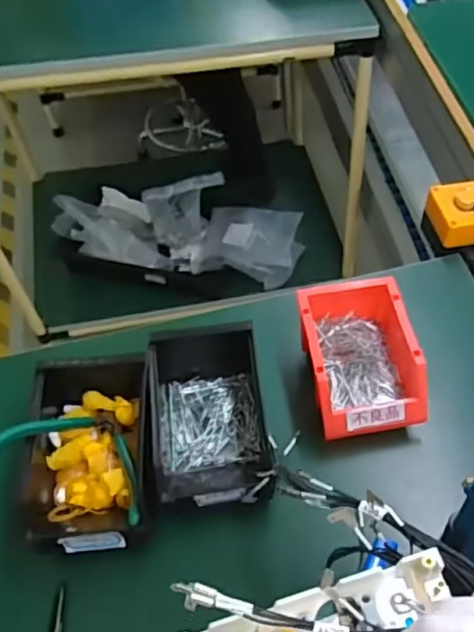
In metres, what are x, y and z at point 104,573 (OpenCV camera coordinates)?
(-0.119, 0.232, 0.536)

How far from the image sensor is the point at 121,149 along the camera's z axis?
8.070 ft

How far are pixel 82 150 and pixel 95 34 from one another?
1.281m

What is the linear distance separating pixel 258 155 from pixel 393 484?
154.6 centimetres

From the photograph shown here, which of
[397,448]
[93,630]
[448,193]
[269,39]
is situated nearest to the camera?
[93,630]

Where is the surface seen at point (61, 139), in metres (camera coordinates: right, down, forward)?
(-0.643, -0.639, 2.585)

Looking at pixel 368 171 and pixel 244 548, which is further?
pixel 368 171

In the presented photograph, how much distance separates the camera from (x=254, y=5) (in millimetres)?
1322

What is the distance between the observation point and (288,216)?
1774 millimetres

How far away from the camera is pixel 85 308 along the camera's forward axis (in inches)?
69.61

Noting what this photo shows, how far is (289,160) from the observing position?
2.176m

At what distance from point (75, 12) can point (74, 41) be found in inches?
3.40

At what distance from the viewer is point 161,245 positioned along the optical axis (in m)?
1.816

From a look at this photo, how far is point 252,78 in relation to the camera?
2.659 metres

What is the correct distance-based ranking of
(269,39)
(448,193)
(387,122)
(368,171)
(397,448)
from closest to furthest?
1. (397,448)
2. (448,193)
3. (269,39)
4. (368,171)
5. (387,122)

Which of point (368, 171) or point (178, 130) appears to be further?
point (178, 130)

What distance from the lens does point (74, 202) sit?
169.5 cm

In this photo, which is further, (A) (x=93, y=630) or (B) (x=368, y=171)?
(B) (x=368, y=171)

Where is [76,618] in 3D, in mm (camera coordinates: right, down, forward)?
(-140, 263, 515)

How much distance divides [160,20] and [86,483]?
41.35 inches

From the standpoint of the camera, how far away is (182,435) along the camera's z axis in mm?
627

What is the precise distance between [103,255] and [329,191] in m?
0.770

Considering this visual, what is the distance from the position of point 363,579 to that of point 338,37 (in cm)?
110.9
